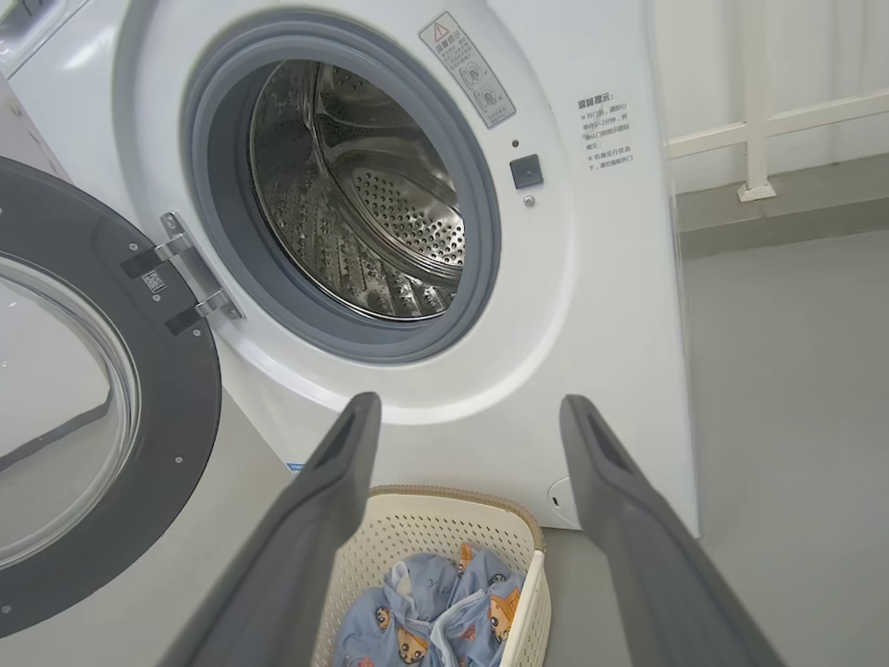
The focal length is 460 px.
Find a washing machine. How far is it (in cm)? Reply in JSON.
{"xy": [377, 165], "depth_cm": 70.6}
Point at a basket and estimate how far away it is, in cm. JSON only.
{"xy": [422, 517], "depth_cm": 58.0}
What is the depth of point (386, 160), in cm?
70.1
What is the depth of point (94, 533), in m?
0.467
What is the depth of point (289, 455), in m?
0.689
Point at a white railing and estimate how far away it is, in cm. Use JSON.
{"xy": [867, 107], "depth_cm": 85.3}
